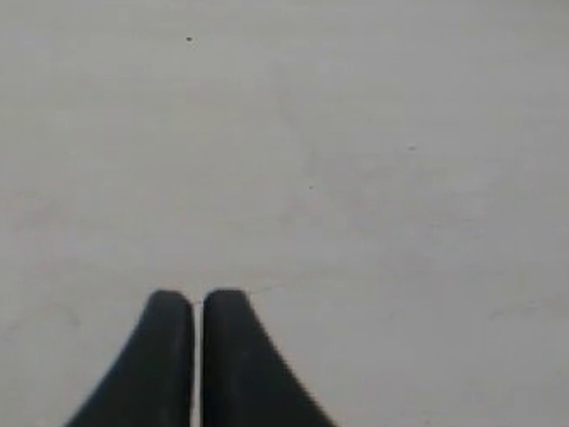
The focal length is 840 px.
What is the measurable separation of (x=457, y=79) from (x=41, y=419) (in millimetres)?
337

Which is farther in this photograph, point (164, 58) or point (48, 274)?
point (164, 58)

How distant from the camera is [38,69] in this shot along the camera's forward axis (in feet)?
1.557

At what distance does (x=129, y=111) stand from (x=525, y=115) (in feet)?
0.767

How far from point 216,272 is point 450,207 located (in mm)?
131

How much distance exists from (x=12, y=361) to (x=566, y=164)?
0.312 meters

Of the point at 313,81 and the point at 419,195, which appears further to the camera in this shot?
the point at 313,81

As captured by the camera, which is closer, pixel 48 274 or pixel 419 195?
pixel 48 274

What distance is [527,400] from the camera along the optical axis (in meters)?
0.351

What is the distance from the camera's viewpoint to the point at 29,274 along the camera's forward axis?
35.6 centimetres

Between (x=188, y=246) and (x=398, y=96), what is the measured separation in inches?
7.39

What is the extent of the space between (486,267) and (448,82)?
0.162m

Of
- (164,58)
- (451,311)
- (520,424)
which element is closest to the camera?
(520,424)

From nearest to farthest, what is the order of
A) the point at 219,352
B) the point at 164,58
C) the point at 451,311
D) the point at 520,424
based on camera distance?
the point at 219,352 → the point at 520,424 → the point at 451,311 → the point at 164,58

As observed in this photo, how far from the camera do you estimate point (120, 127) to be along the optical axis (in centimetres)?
44.4

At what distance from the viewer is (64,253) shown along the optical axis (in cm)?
36.8

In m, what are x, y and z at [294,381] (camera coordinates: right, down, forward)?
(0.001, 0.018, 0.091)

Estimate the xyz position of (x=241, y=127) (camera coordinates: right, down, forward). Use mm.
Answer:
(-23, -47, 460)

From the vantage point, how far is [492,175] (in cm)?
46.1

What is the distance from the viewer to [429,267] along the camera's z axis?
399 millimetres

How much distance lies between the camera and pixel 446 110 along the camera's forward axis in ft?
1.652

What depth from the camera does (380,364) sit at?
35.1 cm

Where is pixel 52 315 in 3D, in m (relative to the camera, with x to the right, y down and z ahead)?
(-0.094, 0.041, 0.342)
